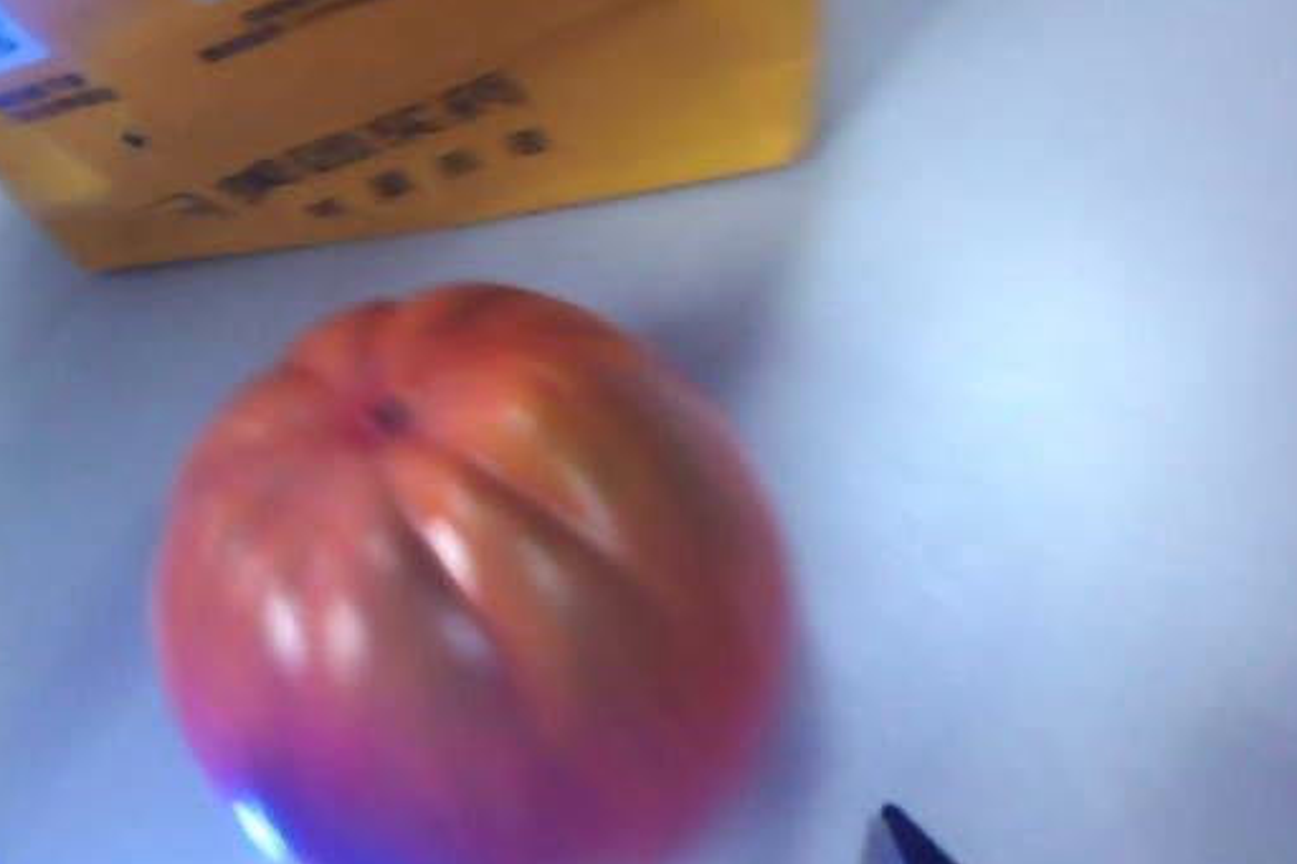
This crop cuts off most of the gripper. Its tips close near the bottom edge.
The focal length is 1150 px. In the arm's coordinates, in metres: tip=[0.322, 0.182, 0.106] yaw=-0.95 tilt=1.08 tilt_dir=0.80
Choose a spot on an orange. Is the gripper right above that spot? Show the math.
Orange: pixel (469, 596)
Where the gripper would land: (521, 862)
Gap right in the picture: about 0.001 m
Gap up in the picture: about 0.022 m
Picture right, in the arm's axes = (cos(yaw), sin(yaw)) = (cos(-0.95), sin(-0.95)) = (0.582, -0.813)
Picture up, in the arm's axes = (-sin(yaw), cos(yaw)) = (0.813, 0.582)
Move = gap right * picture right + gap up * picture up = 0.001 * (0.582, -0.813) + 0.022 * (0.813, 0.582) = (0.018, 0.012) m
New position = tip + move = (0.322, 0.182) + (0.018, 0.012) = (0.340, 0.194) m
Length of the move = sqrt(0.018^2 + 0.012^2) = 0.022 m
Lined up (within 0.02 m)? 0.022 >= 0.02, so no
